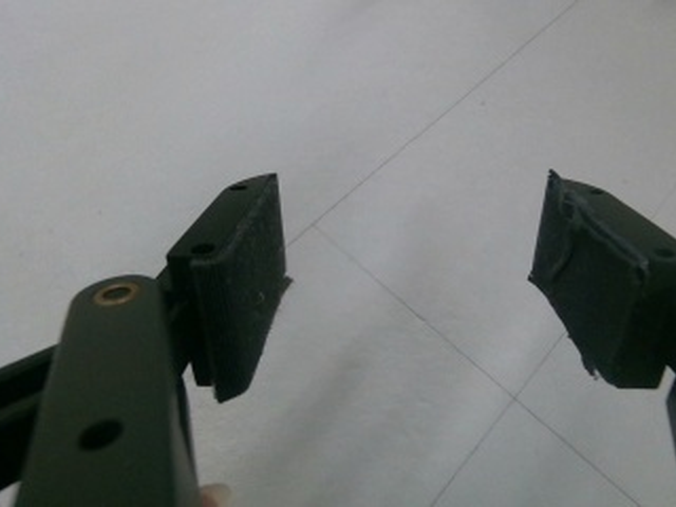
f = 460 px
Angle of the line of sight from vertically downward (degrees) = 28
